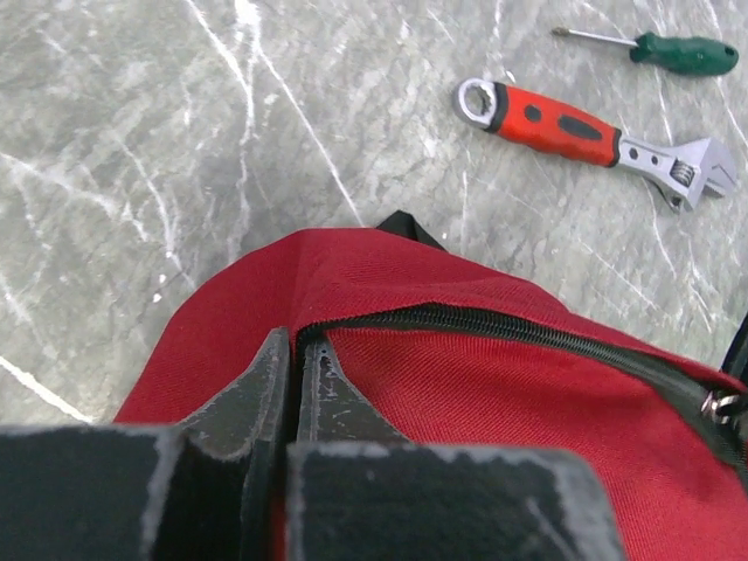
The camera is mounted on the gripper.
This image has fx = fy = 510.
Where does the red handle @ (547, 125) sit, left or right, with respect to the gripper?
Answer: right
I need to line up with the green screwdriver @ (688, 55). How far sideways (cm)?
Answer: 28 right
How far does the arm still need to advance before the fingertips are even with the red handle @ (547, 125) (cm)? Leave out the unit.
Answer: 22
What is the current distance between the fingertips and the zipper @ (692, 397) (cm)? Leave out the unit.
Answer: 16
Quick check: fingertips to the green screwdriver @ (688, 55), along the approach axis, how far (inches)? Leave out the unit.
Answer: 12
